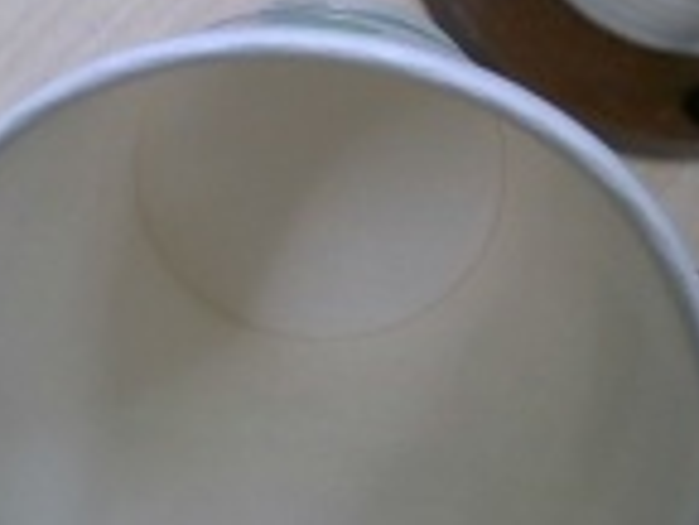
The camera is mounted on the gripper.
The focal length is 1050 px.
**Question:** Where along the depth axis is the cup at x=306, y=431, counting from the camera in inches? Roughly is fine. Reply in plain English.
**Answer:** The cup at x=306, y=431 lies at roughly 5 inches from the camera.

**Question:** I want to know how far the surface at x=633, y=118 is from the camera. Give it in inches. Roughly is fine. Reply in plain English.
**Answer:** The z-distance from the camera to the surface at x=633, y=118 is 8 inches.

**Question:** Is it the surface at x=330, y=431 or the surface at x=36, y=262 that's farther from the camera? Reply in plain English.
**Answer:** Given the surface at x=330, y=431 and the surface at x=36, y=262, the farther one from the lens is the surface at x=330, y=431.

